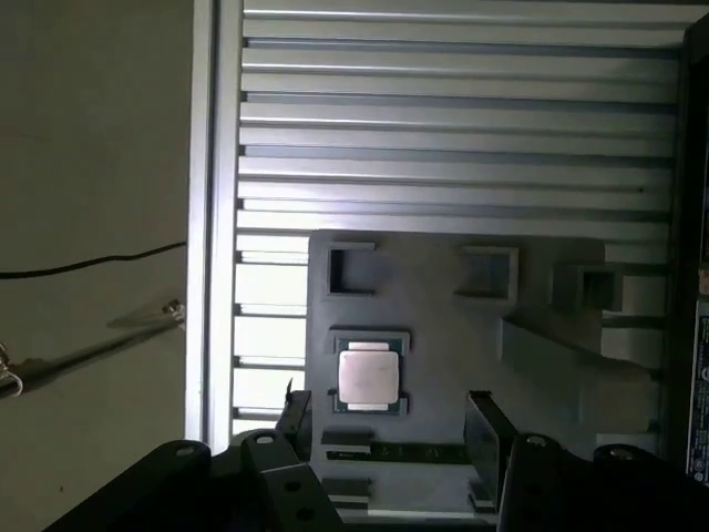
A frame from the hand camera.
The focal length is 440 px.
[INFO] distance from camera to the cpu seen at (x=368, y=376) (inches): 12.1
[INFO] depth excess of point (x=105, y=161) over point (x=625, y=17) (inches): 32.4
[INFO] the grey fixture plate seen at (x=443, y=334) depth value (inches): 12.6
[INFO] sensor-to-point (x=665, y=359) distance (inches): 12.6
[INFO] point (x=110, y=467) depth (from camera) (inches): 46.6
